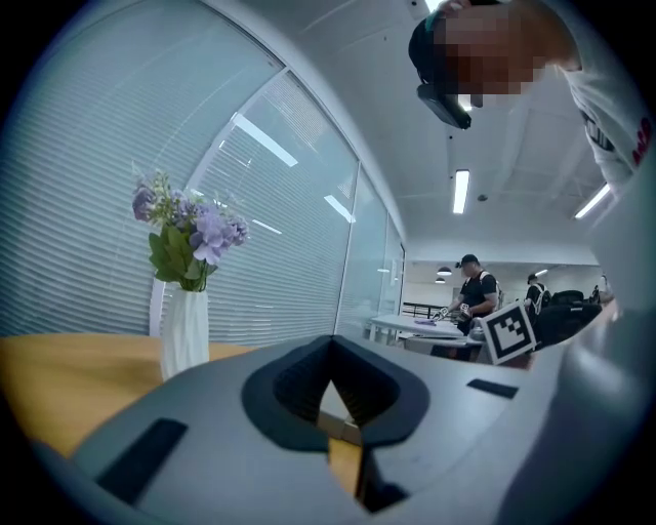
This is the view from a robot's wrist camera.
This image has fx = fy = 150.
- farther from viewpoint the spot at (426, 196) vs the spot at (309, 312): the spot at (426, 196)
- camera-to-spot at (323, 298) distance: 101.0 centimetres
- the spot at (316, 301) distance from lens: 95.3 centimetres
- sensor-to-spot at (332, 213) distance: 107.3 centimetres
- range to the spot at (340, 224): 116.6 centimetres
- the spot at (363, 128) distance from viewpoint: 160.5 centimetres
